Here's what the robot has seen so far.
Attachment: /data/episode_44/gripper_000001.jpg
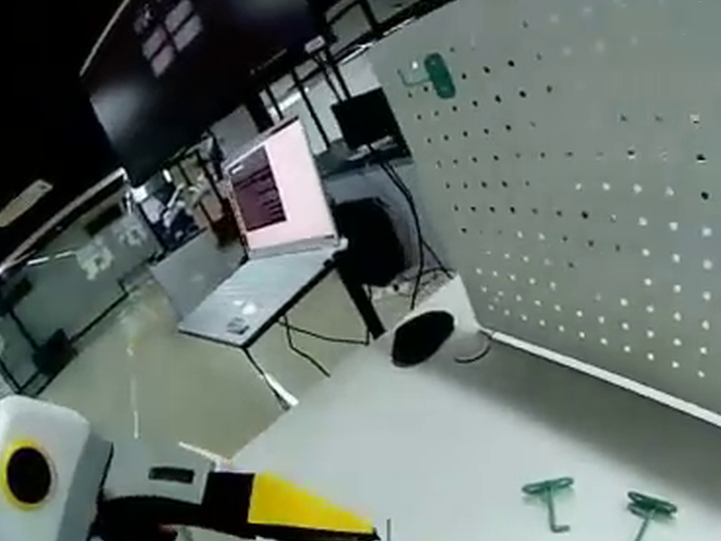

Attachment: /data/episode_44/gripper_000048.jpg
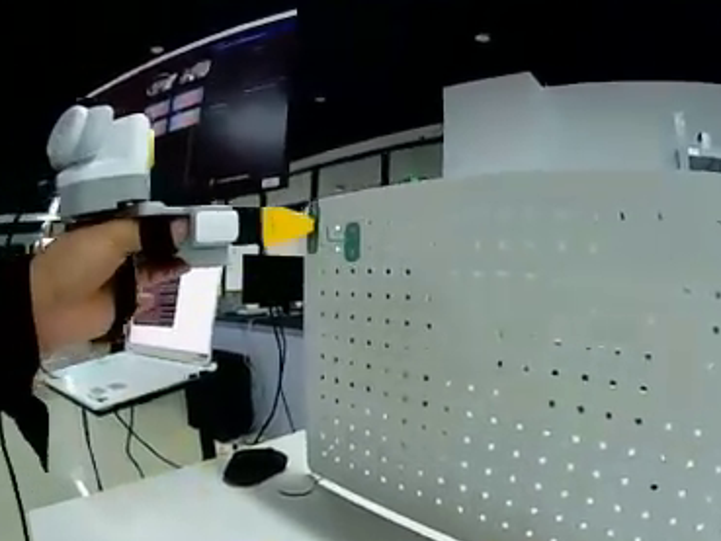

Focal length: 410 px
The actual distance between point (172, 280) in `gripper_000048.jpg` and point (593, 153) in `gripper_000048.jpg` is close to 2704 mm.
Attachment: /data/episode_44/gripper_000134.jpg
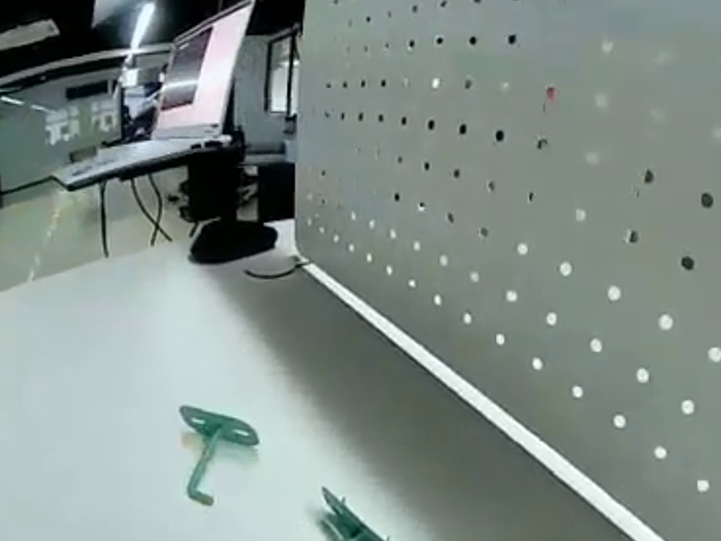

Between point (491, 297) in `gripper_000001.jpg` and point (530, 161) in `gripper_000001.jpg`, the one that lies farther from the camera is point (491, 297) in `gripper_000001.jpg`.
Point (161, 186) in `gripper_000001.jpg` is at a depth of 5378 mm.
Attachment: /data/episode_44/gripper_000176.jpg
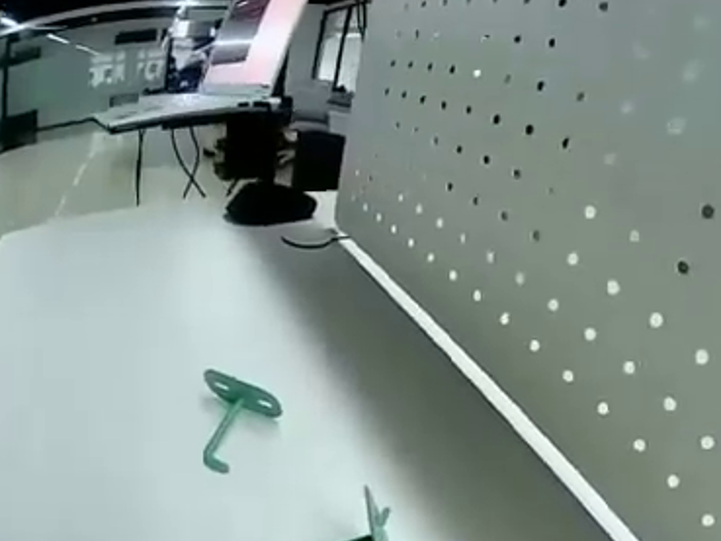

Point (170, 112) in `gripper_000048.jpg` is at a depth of 715 mm.
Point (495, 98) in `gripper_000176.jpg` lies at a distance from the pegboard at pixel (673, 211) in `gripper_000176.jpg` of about 122 mm.
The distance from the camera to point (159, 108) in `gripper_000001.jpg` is 688 mm.
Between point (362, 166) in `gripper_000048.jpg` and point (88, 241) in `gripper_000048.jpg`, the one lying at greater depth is point (362, 166) in `gripper_000048.jpg`.
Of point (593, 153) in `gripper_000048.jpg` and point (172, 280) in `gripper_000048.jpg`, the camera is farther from point (593, 153) in `gripper_000048.jpg`.
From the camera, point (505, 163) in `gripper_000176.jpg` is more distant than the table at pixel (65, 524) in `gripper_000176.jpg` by 98 mm.
